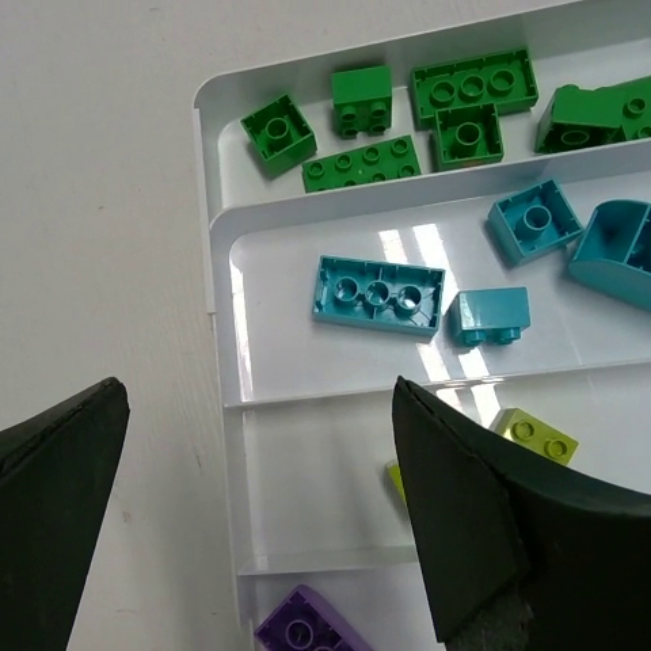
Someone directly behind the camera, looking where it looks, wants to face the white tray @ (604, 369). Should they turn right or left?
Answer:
right
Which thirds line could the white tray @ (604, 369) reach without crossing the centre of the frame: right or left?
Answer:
right
